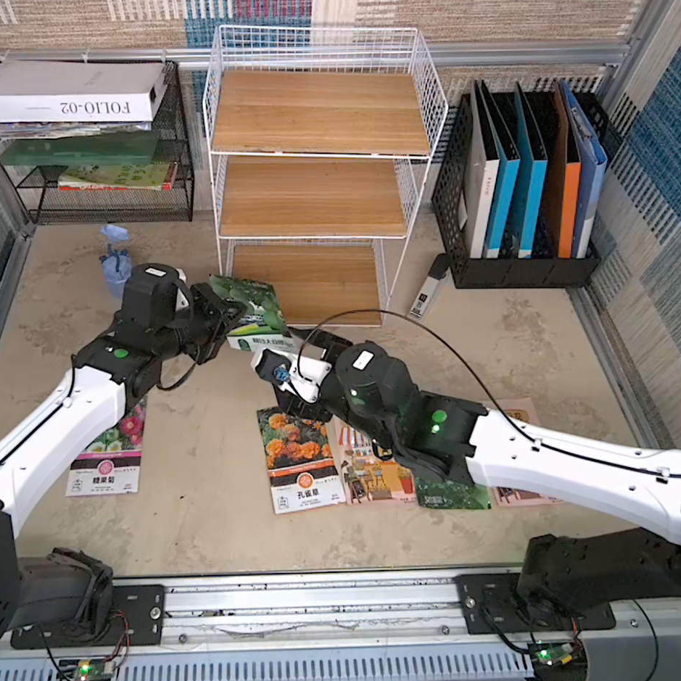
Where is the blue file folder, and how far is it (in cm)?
(591, 159), 88.6 cm
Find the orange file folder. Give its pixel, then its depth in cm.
(568, 223), 98.9 cm
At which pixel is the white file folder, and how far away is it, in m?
(484, 164), 0.882 m
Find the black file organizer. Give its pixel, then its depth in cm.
(517, 175), 89.9 cm
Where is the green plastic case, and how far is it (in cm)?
(141, 150), 101.5 cm
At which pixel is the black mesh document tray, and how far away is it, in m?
(48, 204), 1.222 m
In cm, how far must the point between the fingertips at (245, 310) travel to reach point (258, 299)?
3.6
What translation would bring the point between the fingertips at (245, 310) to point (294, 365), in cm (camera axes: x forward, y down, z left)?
-20.5, 4.6, -6.2
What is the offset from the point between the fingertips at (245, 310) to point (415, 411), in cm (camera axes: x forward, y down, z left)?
-23.8, 8.9, -19.0
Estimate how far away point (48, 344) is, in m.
1.038
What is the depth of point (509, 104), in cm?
102.7
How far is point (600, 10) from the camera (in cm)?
92.3
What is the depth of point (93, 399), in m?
0.548
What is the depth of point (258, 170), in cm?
96.8
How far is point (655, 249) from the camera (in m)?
0.943
